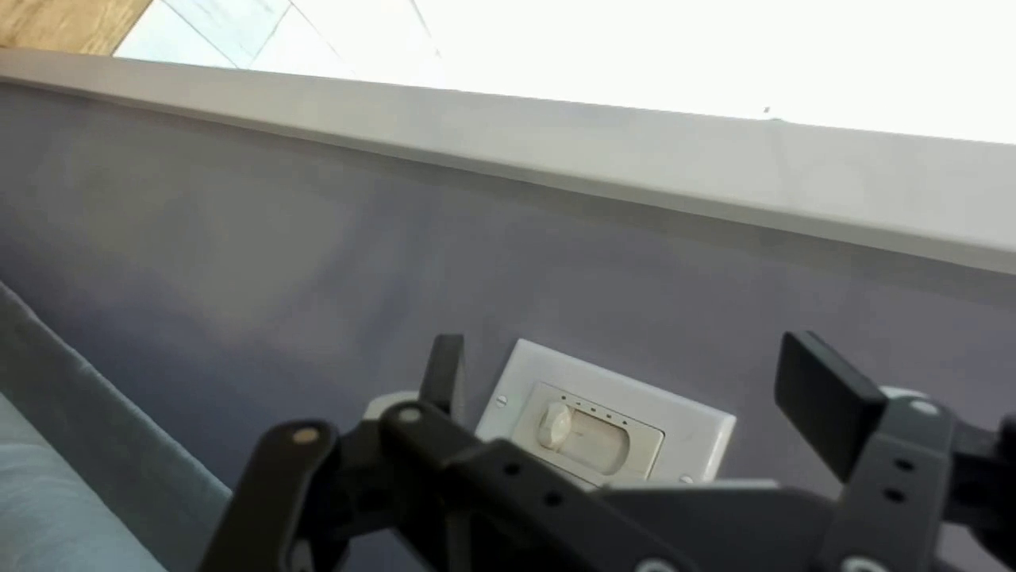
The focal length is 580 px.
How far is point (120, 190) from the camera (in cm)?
58.5
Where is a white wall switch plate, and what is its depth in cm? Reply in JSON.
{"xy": [619, 431], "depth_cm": 26.5}
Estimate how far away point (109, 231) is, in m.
0.562
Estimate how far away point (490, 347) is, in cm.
32.1
